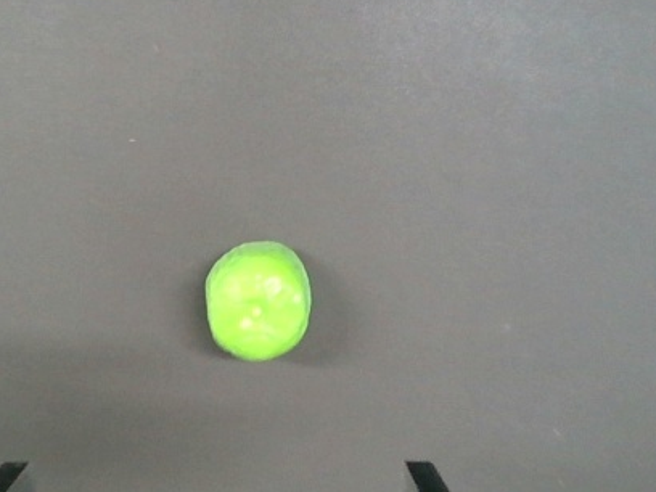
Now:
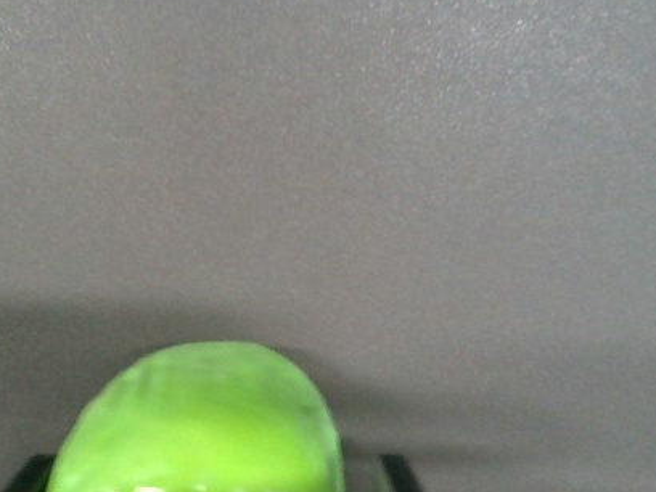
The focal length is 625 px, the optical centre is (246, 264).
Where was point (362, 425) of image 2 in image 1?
[315, 287]
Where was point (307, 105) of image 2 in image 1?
[294, 156]
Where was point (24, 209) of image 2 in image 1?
[178, 197]
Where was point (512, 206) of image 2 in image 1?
[376, 198]
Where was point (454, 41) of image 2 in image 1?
[353, 131]
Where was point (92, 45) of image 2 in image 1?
[208, 131]
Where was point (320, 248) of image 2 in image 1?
[299, 214]
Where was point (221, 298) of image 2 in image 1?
[258, 234]
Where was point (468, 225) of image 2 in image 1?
[359, 205]
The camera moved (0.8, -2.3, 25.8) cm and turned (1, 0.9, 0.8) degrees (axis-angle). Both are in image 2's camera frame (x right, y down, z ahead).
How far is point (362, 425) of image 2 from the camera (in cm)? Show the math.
Same point in image 1: (315, 287)
Lens distortion: small
Without the rotation = (315, 287) rotated by (-1, -0.9, -0.8) degrees = (306, 297)
Disparity in y = 297 - 425 = -128 px
Pixels from centre = 297 - 264 = 33 px
Depth = (focal length · move down - pixels from centre · move ahead) / disparity = (625 · (-2.3) - 33 · 25.8) / (-128) = (-1437.5 - 851.4) / (-128) = -2288.9 / (-128) = 17.9 cm
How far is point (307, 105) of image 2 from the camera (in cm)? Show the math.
Same point in image 1: (294, 156)
Lens distortion: small
Without the rotation = (294, 156) rotated by (-1, -0.9, -0.8) degrees = (283, 167)
Disparity in y = 167 - 105 = 62 px
Pixels from centre = 167 - 264 = -97 px
Depth = (focal length · move down - pixels from centre · move ahead) / disparity = (625 · (-2.3) - (-97) · 25.8) / 62 = (-1437.5 - (-2502.6)) / 62 = 1065.1 / 62 = 17.2 cm
